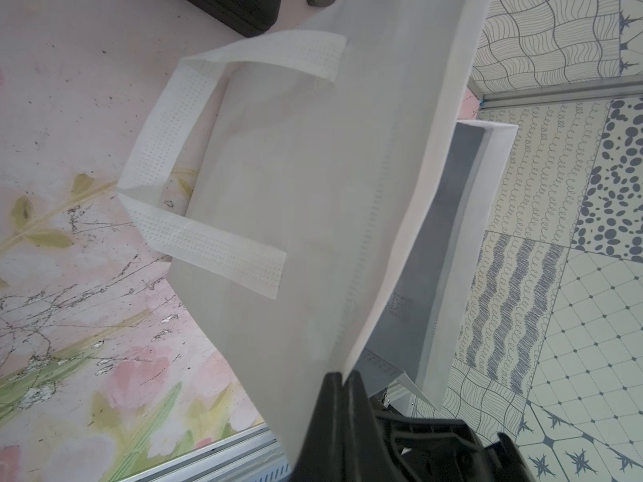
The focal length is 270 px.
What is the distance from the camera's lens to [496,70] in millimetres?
615

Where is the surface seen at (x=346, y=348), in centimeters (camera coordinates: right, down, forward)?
(0.9, 3.7, 9.9)

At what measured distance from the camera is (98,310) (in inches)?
11.69

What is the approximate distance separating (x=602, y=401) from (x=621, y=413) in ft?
0.098

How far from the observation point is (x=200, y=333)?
369mm

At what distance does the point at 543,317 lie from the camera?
0.613 meters

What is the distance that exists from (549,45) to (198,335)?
787 mm

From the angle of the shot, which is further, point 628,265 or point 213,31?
point 628,265

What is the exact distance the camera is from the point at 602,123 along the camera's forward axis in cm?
56.1

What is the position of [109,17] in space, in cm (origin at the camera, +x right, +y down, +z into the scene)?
(-18.8, -18.6, 25.0)

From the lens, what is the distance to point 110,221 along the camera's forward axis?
0.935 feet

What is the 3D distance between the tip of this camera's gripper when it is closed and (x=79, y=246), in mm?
300

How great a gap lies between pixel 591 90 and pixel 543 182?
0.669 ft

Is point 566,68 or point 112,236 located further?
point 566,68

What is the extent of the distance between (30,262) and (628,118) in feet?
3.253

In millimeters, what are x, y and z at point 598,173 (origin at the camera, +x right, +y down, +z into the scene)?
(621, -142, 558)

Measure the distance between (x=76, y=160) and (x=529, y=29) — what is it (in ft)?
2.348

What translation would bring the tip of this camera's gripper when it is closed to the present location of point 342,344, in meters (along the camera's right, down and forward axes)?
(0.001, -0.012, 0.006)

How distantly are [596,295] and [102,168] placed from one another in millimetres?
864

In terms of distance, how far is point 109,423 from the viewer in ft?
1.076

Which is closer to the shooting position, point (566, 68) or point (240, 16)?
point (240, 16)

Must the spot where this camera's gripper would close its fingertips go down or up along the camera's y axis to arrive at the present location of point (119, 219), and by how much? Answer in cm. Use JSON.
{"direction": "up", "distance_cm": 6.9}

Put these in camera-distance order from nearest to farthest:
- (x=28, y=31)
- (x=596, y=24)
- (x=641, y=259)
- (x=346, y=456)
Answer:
(x=346, y=456) → (x=28, y=31) → (x=596, y=24) → (x=641, y=259)

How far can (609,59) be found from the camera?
1.595 ft

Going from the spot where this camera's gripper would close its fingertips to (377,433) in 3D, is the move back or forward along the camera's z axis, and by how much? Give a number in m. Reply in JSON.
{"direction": "back", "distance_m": 0.028}

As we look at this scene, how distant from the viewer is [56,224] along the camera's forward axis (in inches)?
10.33

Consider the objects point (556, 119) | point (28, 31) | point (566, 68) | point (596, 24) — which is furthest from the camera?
point (556, 119)
